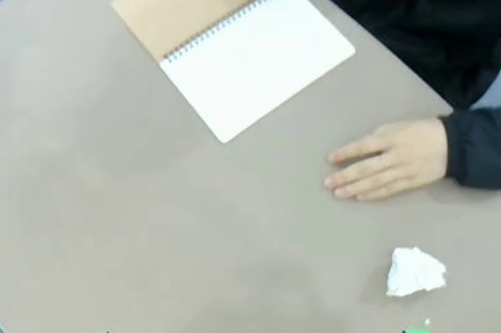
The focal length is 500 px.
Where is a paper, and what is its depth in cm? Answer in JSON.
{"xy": [417, 272], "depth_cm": 55.1}
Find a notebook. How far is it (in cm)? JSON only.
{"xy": [236, 48], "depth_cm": 59.9}
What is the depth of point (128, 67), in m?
0.591
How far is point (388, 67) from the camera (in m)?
0.604
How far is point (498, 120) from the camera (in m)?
0.536
